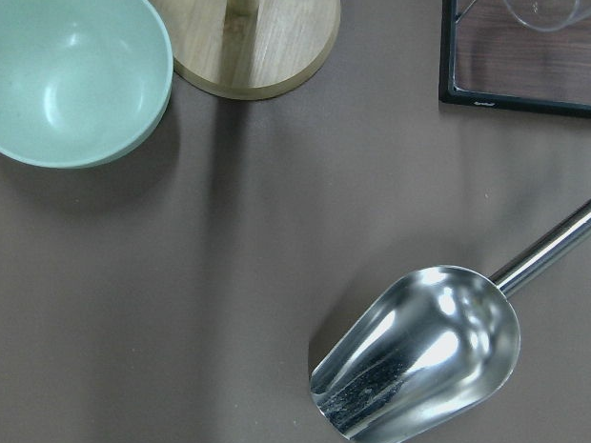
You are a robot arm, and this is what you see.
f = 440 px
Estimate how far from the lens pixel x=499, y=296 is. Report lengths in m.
0.291

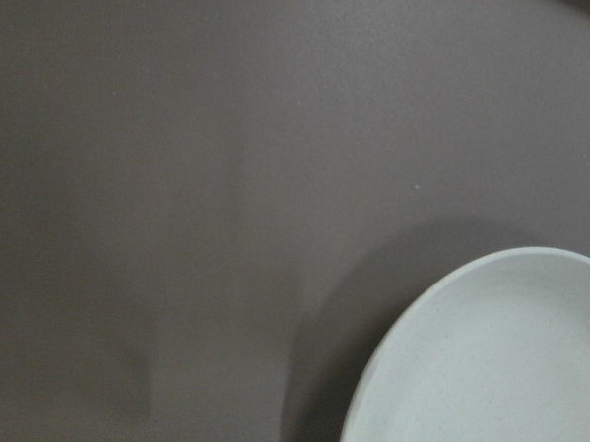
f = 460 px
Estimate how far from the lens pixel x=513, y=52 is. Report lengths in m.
0.243

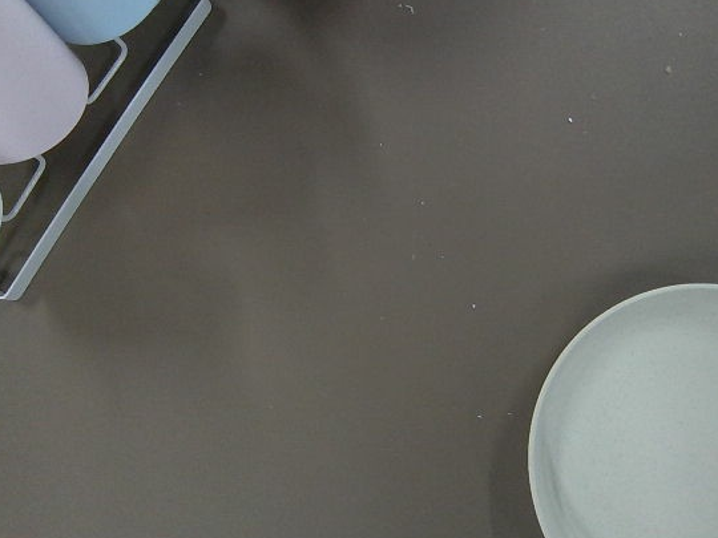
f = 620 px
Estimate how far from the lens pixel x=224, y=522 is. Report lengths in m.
0.368

